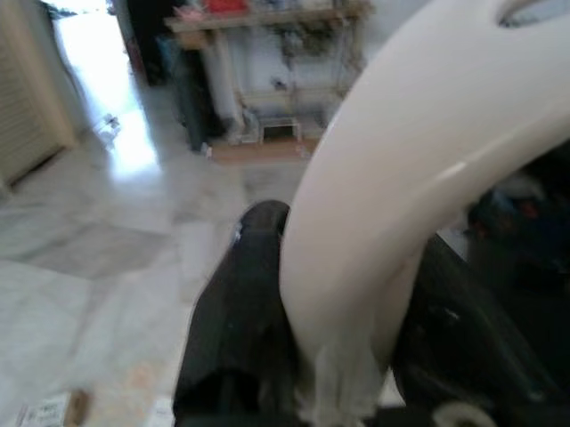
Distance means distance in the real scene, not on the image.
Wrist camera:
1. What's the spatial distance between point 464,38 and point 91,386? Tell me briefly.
Straight-line distance, point 464,38 to point 91,386: 109.9 centimeters.
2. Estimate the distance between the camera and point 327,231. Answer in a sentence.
From the lens, point 327,231 is about 7.6 centimeters away.
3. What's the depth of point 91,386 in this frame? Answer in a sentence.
Point 91,386 is at a depth of 90.5 centimeters.
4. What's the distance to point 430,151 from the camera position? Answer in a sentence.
By my estimate, point 430,151 is 6.3 centimeters from the camera.
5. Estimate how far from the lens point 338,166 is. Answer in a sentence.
The z-distance from the camera to point 338,166 is 7.6 centimeters.
